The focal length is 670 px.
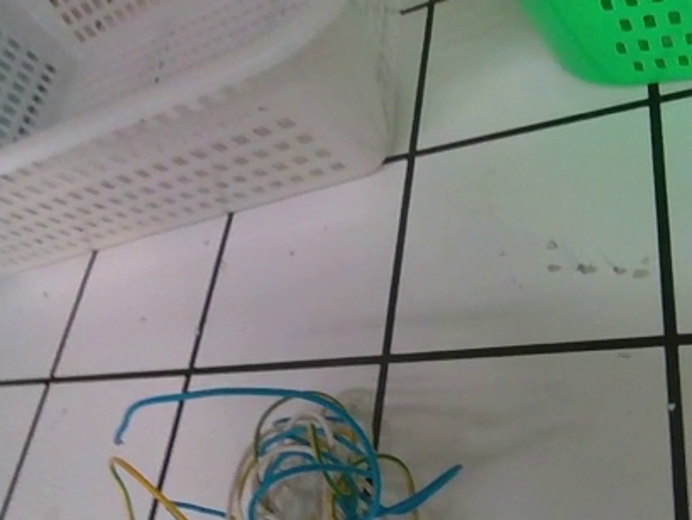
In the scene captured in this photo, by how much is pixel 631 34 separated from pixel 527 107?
6.2cm

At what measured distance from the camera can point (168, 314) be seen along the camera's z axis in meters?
0.331

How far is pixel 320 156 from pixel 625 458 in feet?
0.542

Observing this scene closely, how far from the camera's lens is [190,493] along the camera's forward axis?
0.267 m

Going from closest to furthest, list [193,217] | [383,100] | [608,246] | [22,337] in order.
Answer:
[608,246], [383,100], [193,217], [22,337]

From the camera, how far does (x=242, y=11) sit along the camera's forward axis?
17.33 inches

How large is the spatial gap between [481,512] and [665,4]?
168mm

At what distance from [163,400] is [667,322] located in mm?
211

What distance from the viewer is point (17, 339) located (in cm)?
38.4

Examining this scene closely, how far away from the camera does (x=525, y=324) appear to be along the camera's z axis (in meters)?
0.236

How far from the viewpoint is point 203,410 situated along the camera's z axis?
286 millimetres

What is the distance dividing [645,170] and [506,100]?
7.3 centimetres

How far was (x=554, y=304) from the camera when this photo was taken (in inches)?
9.26

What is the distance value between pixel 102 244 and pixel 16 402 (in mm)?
98

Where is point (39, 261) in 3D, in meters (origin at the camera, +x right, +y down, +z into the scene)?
(-0.184, 0.001, 0.397)

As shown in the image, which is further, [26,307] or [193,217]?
[26,307]

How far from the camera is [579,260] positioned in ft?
0.785

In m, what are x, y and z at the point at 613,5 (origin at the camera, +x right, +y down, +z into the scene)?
(0.085, -0.080, 0.220)

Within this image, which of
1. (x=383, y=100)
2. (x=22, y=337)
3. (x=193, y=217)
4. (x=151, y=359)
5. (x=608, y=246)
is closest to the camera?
(x=608, y=246)

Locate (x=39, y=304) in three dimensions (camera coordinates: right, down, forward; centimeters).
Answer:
(-18.2, 2.6, 39.2)

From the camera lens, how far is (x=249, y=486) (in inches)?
9.94

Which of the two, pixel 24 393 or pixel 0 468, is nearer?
pixel 0 468
